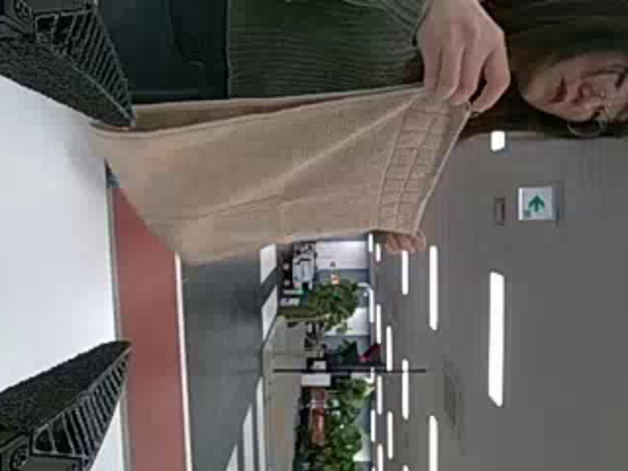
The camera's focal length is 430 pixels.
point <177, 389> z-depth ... 307 centimetres
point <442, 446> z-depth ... 611 centimetres
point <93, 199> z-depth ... 51 centimetres
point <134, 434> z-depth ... 241 centimetres
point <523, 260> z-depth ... 356 centimetres
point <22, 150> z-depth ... 39 centimetres
